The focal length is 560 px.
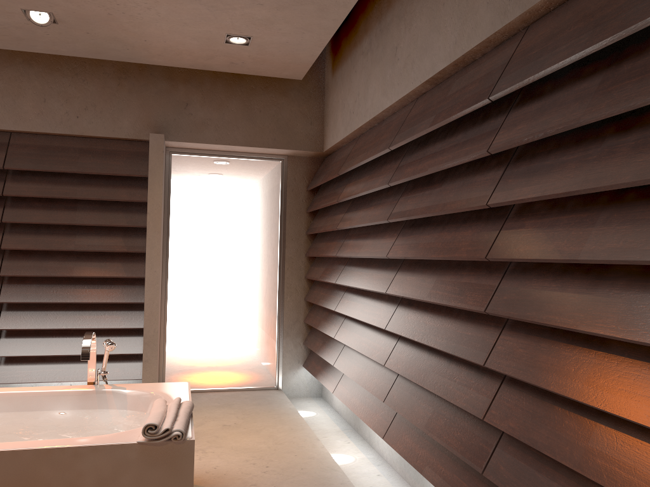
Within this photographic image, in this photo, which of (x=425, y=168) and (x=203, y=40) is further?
(x=203, y=40)

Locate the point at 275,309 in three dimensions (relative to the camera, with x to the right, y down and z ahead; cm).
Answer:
(-42, 56, 480)

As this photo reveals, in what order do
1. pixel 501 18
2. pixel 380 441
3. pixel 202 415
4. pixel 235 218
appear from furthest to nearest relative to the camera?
pixel 235 218 > pixel 202 415 > pixel 380 441 > pixel 501 18

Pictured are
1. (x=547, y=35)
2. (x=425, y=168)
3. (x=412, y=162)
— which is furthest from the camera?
(x=412, y=162)

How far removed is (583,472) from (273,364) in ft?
11.5

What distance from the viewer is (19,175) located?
13.4 feet

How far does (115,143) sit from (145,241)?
2.58ft

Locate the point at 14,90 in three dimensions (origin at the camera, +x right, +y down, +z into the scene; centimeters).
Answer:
(-224, -110, 407)

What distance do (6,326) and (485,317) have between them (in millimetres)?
3398

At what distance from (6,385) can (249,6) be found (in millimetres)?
3191

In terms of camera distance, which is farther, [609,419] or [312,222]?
[312,222]

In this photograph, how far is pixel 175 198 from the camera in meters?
4.61

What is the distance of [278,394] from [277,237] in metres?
1.31

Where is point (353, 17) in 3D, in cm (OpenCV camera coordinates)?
(20, -157, 391)

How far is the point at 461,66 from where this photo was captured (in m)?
2.50

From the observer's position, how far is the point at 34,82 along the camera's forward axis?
410 cm

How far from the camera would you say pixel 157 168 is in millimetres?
4066

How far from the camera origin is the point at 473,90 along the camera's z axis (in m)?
2.20

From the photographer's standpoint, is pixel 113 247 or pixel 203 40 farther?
pixel 113 247

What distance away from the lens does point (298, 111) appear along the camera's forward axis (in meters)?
4.59

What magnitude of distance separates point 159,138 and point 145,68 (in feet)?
2.11

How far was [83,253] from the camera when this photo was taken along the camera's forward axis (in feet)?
13.7

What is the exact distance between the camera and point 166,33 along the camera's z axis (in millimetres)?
3484
